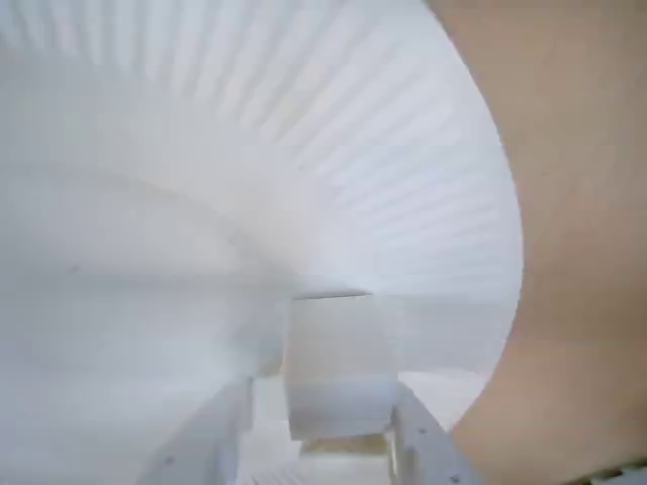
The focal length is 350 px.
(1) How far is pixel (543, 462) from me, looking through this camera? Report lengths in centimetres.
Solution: 14.8 centimetres
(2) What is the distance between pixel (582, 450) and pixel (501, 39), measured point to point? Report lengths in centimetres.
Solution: 16.6 centimetres
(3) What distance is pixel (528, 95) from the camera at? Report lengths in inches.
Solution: 2.6 inches
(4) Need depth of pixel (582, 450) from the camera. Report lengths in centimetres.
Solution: 14.4 centimetres
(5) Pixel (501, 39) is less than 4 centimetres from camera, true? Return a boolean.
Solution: False
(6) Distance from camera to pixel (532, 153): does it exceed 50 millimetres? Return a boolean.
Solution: True
